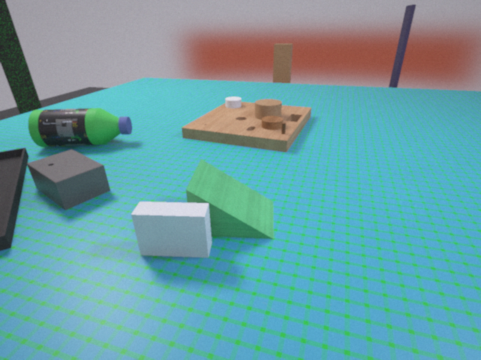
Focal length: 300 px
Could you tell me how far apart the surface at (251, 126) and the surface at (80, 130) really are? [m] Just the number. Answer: 0.279
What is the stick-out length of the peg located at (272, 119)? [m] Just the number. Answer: 0.013
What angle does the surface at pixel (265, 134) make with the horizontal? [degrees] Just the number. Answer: 2
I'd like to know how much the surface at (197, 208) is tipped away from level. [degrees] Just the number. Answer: 0
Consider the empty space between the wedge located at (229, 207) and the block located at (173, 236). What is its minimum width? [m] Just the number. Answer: 0.009
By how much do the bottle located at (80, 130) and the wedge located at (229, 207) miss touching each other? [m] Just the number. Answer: 0.228
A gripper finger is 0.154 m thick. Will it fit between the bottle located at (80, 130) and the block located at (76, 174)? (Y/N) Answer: N.
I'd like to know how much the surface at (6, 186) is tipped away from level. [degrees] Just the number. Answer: 0
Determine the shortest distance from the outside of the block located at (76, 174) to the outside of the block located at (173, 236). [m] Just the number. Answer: 0.118
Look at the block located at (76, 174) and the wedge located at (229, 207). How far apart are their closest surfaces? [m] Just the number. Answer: 0.123
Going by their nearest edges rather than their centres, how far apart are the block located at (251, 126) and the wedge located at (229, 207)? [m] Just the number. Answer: 0.146
